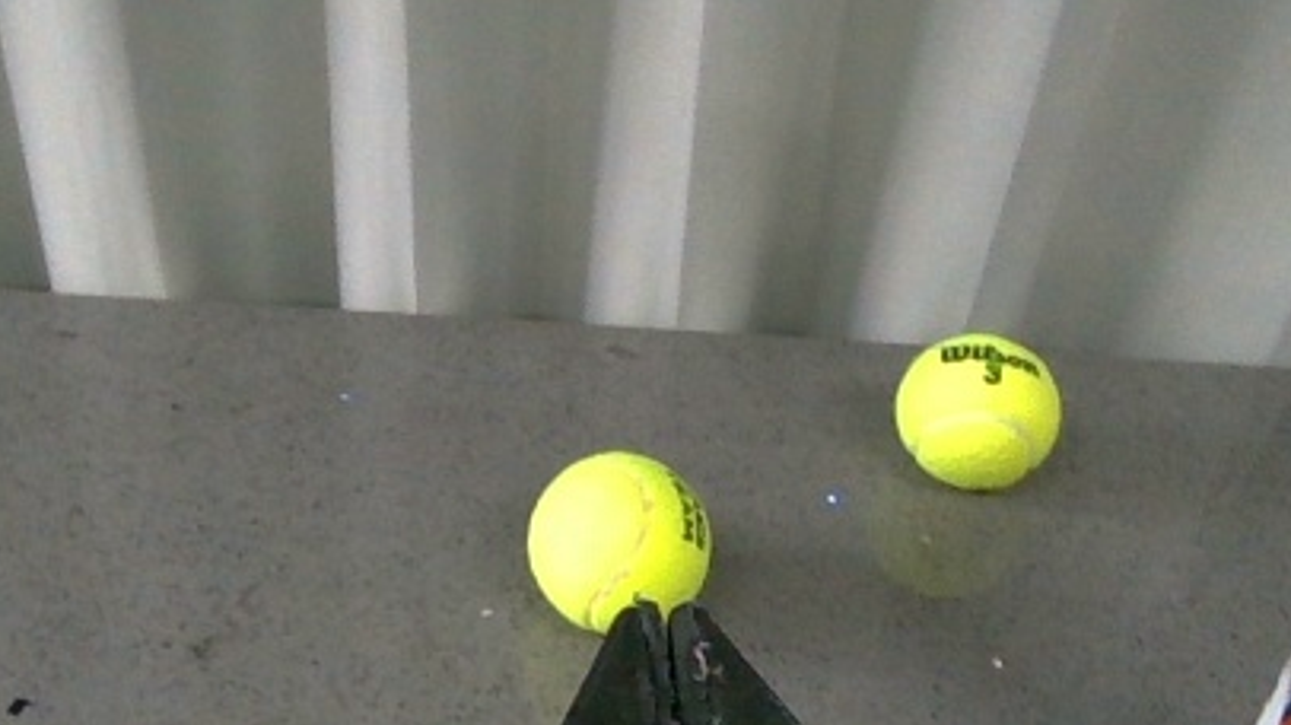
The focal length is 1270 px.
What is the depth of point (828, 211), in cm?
66.2
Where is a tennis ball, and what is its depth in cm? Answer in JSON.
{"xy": [621, 538], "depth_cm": 44.4}
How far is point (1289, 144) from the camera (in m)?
0.610
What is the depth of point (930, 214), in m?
0.634
